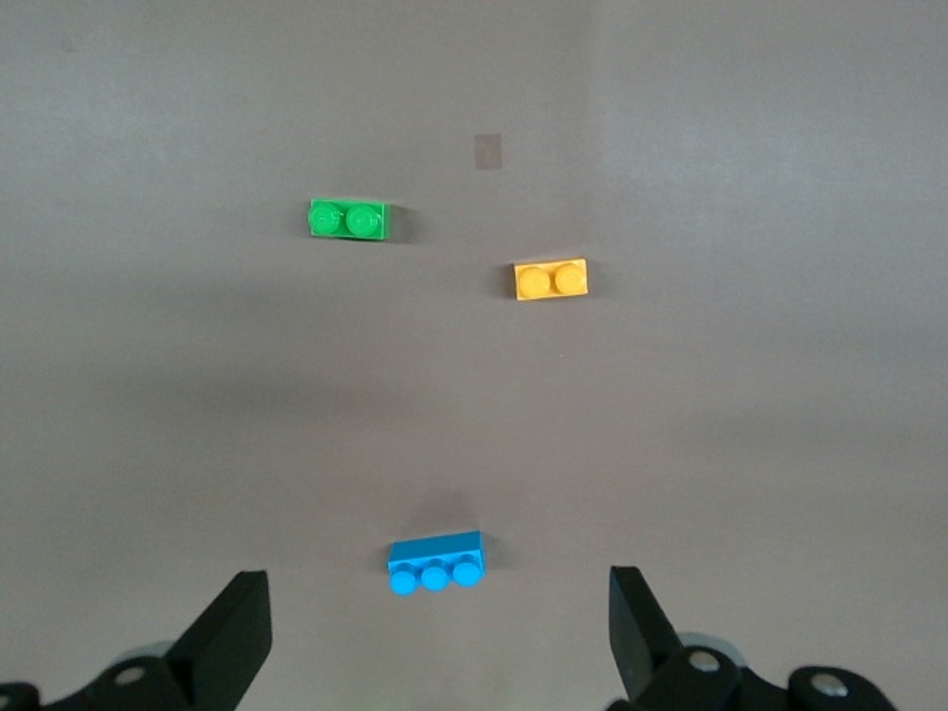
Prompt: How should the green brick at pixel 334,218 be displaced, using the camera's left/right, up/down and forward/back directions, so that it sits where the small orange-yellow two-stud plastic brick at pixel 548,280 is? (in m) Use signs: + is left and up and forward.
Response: -0.181, -0.049, 0.019

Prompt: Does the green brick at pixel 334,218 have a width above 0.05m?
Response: nope

